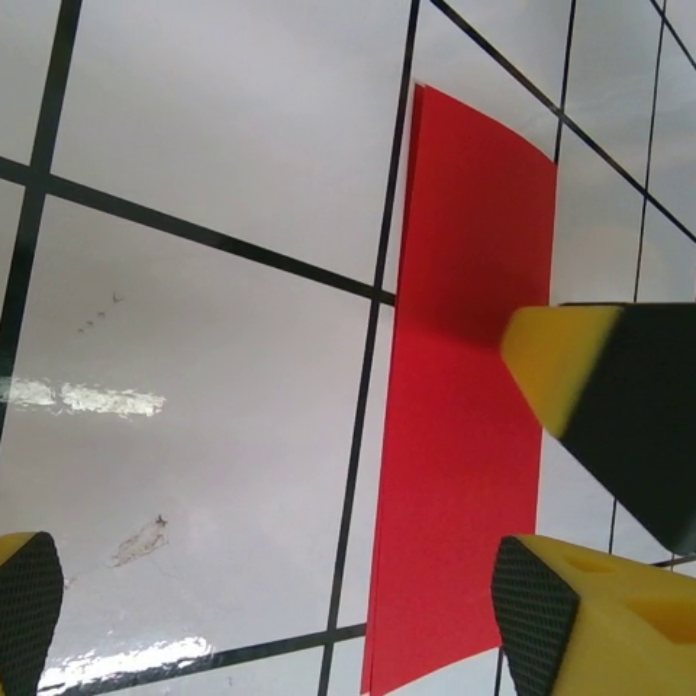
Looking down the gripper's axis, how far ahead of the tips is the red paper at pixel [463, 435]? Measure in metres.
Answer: 0.100 m
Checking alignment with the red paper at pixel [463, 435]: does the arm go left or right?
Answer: Right
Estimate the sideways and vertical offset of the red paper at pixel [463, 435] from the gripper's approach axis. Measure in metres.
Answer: 0.067 m right; 0.044 m down
